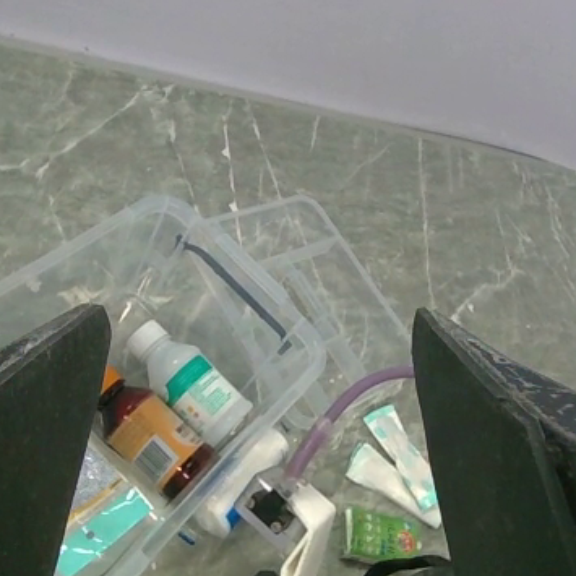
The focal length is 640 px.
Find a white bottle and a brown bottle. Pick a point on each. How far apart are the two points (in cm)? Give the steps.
White bottle: at (193, 388), depth ≈ 44.9 cm
Brown bottle: at (146, 434), depth ≈ 41.6 cm
Offset in the image plane ≈ 3.5 cm
Depth offset = 44.9 - 41.6 = 3.3 cm
Straight-line distance = sqrt(offset in the image plane^2 + depth offset^2) = sqrt(3.5^2 + 3.3^2) = 4.8 cm
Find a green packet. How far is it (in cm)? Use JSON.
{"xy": [377, 536], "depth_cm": 46.4}
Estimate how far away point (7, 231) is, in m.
0.508
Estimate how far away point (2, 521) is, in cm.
10.0
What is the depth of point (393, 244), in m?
0.687
